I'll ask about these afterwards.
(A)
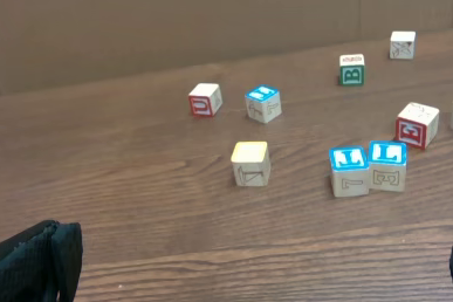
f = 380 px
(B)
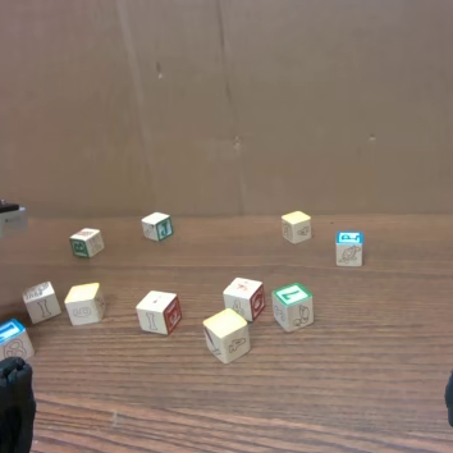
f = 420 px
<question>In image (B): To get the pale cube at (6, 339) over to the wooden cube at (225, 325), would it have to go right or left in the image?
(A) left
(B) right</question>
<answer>(B) right</answer>
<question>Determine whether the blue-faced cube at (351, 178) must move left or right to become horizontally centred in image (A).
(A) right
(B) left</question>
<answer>(B) left</answer>
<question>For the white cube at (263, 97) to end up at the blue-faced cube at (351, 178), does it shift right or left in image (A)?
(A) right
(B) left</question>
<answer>(A) right</answer>
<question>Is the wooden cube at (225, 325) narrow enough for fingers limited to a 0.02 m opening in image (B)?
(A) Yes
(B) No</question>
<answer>(B) No</answer>
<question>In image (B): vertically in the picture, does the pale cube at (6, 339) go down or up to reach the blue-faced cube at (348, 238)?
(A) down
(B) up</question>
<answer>(B) up</answer>
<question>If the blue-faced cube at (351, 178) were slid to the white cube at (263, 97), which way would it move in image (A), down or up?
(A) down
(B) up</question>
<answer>(B) up</answer>
